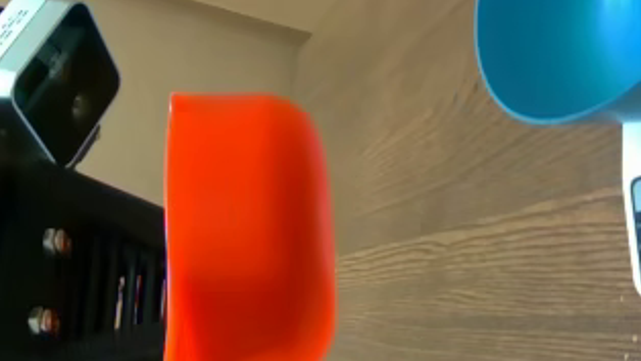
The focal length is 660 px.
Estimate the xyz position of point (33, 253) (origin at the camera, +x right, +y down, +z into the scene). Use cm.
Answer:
(-6.7, 1.7, 14.7)

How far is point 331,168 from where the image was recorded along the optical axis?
837 mm

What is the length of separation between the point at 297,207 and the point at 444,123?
0.498m

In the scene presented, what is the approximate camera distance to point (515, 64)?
355mm

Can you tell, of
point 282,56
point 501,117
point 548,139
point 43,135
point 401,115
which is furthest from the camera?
point 282,56

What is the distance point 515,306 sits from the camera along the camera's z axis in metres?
0.454

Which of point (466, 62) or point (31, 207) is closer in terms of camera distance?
point (31, 207)

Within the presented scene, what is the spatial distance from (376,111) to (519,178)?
280 millimetres

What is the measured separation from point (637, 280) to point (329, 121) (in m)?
0.568

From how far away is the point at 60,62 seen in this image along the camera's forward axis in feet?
0.625

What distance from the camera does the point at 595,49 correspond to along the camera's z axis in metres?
0.363

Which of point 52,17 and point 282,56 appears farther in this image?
point 282,56

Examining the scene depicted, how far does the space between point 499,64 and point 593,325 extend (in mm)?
156

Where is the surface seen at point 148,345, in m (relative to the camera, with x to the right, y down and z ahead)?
(-0.040, 0.038, 0.147)

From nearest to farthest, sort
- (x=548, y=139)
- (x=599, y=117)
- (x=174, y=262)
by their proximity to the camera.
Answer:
(x=174, y=262)
(x=599, y=117)
(x=548, y=139)

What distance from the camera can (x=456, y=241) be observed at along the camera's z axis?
21.28 inches

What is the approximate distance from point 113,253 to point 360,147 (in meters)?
0.615

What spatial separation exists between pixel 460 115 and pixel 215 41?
544 mm

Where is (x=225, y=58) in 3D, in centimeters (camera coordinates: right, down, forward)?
(-14.8, -18.8, 102.1)

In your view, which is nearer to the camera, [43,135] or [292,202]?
[292,202]

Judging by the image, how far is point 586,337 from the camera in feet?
1.289

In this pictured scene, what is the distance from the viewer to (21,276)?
143 millimetres

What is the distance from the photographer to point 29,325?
0.456 ft
